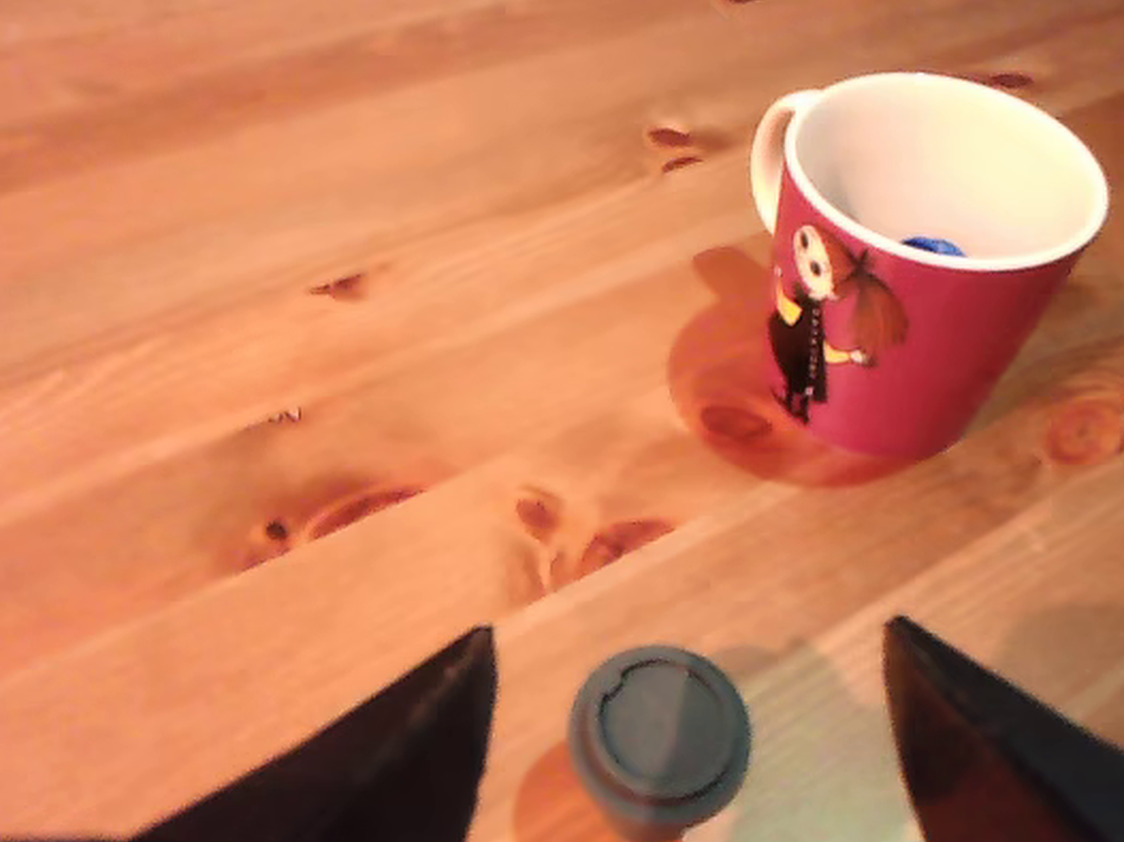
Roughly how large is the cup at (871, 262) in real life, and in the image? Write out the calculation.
True size ≈ 10.5 cm
Endpoints: (780, 401), (987, 88)
Size in pixels = √((987 − 780)² + (401 − 88)²) = 375 px
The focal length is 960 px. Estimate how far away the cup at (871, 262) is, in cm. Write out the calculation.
Depth = focal length × true size ÷ size in pixels = 960 × 10.5 ÷ 375 = 26.9 cm
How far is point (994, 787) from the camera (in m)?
0.09
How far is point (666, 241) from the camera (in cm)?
34.7
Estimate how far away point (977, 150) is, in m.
0.28
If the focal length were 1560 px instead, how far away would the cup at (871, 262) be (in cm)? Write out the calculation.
Depth = focal length × true size ÷ size in pixels = 1560 × 10.5 ÷ 375 = 43.7 cm
